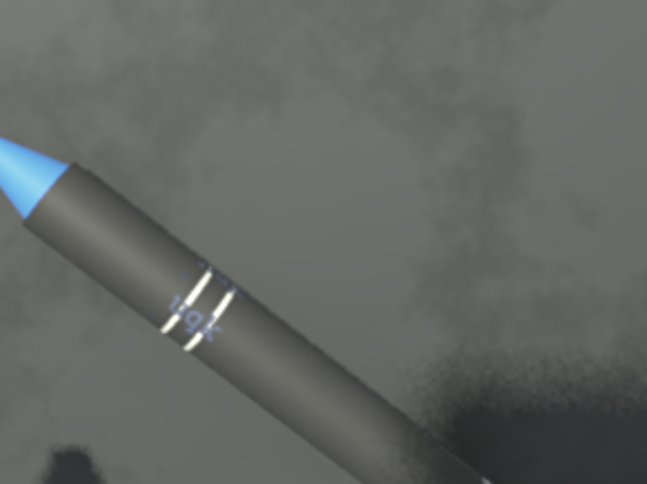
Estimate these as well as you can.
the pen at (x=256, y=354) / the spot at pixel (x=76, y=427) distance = 1.3 inches.
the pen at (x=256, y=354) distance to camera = 5.1 inches.
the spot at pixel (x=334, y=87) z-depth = 5.1 inches.
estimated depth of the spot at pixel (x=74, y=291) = 5.4 inches.
